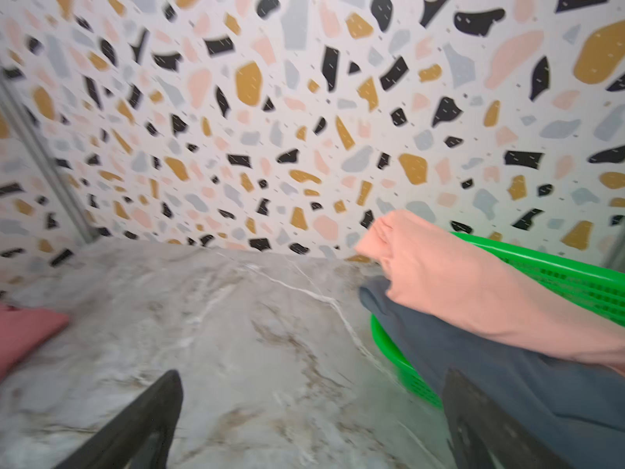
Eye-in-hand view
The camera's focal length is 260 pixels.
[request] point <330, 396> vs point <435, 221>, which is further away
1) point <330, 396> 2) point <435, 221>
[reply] 2) point <435, 221>
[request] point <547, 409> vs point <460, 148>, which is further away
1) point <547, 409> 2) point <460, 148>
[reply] 2) point <460, 148>
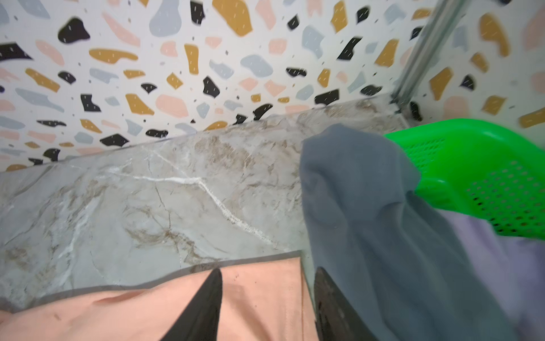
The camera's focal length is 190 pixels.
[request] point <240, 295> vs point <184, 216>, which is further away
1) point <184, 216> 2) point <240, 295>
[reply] 1) point <184, 216>
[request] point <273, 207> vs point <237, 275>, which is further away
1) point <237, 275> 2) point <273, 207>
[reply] 2) point <273, 207>
